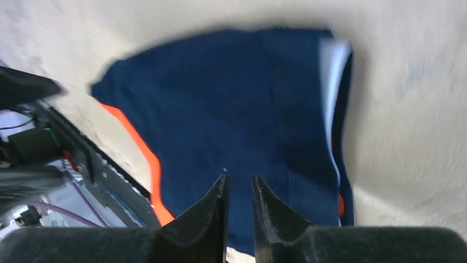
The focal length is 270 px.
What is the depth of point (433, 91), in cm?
10.7
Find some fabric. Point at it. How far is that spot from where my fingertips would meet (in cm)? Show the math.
Where the fingertips would meet: pixel (240, 180), depth ~ 15.0 cm
Fabric: pixel (217, 95), depth ~ 17.7 cm
Ahead = object depth - fingertip depth = 17.7 - 15.0 = 2.7 cm
Right of the fingertips ~ -1.5 cm
Down from the fingertips ~ -5.3 cm
Distance = sqrt(ahead**2 + right**2 + down**2) = sqrt(2.7**2 + (-1.5)**2 + (-5.3)**2) = 6.1 cm
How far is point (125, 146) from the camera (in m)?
0.321
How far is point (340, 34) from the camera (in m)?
0.120
